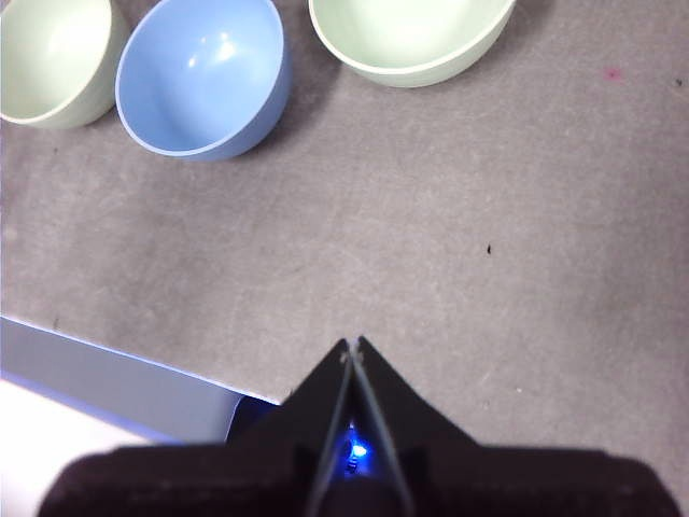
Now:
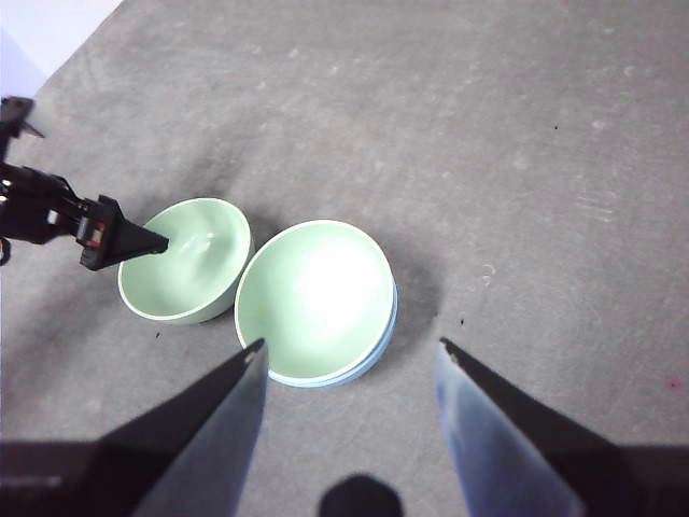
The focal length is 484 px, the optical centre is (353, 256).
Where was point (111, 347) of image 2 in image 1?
[13, 173]
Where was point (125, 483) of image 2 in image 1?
on the gripper
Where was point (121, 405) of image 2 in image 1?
[35, 227]
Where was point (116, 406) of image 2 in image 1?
[31, 229]
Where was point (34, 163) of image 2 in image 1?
out of view
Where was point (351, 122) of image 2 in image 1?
out of view
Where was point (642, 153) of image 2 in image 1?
out of view
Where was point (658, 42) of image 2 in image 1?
out of view
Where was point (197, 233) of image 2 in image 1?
[66, 25]
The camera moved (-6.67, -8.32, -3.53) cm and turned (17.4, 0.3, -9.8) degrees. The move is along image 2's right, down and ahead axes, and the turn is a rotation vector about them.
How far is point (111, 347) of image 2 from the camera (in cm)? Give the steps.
Match in image 1: (13, 173)
Lens distortion: small
Corrected for the turn = (13, 173) rotated by (-17.4, -0.3, 9.8) degrees = (23, 264)
Disparity in x = 23 - 111 = -88 px
Pixels from centre = 23 - 353 = -330 px
Depth = (focal length * move right - pixels from centre * move ahead) / disparity = (484 * (-6.67) - (-330) * (-3.53)) / (-88) = (-3228.28 - 1164.9) / (-88) = -4393.18 / (-88) = 49.9 cm
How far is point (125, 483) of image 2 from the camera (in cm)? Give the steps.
Match in image 1: it moves with the camera, so can't triangulate
Estimated depth: about 6.3 cm
